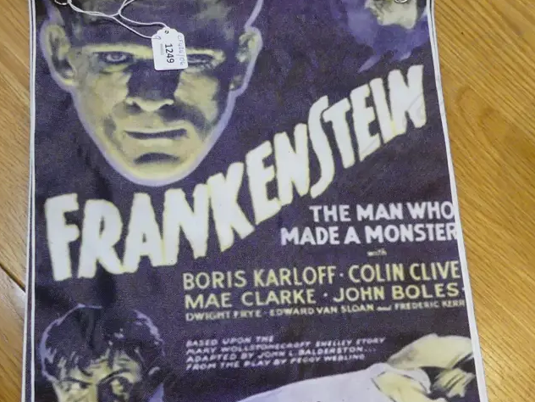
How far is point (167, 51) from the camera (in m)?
0.702
